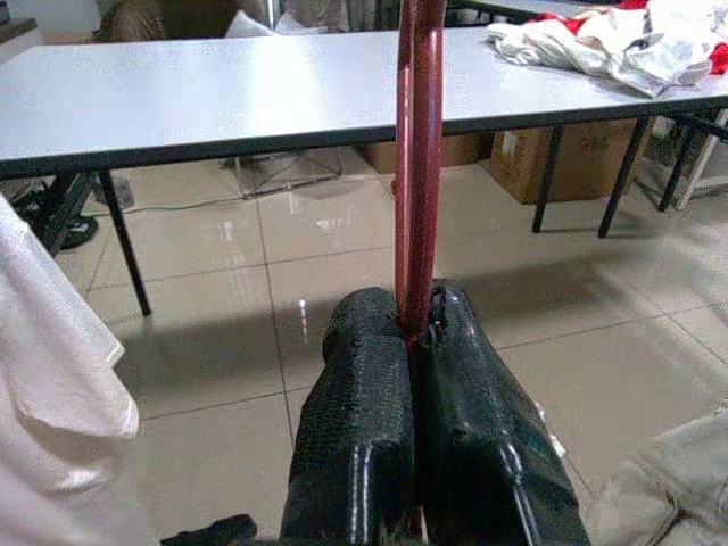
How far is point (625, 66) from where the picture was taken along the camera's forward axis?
0.65m

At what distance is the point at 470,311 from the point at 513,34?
0.92 metres

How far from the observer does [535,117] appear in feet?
1.97

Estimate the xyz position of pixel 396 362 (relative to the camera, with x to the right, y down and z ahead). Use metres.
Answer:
(0.004, 0.013, 0.067)

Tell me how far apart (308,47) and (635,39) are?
0.59 meters

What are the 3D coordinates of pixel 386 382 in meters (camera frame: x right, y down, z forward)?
(0.002, 0.015, 0.063)

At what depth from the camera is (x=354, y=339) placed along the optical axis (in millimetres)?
70

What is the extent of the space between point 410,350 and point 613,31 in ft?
2.96

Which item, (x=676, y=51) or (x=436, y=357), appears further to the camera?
(x=676, y=51)

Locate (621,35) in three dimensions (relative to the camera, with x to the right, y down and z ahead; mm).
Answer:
(413, -391, 762)

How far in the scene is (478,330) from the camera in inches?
2.92

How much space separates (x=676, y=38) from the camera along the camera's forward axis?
65.3 centimetres

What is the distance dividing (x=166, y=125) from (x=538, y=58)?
0.62 metres

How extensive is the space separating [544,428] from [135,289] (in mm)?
1328

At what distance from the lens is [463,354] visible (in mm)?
68

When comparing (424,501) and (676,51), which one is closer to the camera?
(424,501)

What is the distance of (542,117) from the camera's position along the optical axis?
0.60m

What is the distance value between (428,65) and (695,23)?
0.90 m

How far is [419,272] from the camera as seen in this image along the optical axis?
0.237ft

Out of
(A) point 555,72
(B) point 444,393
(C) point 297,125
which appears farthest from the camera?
(A) point 555,72

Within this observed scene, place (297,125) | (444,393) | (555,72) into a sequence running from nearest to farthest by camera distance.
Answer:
(444,393) < (297,125) < (555,72)

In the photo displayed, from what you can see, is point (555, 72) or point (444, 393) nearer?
point (444, 393)

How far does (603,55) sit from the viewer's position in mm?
739
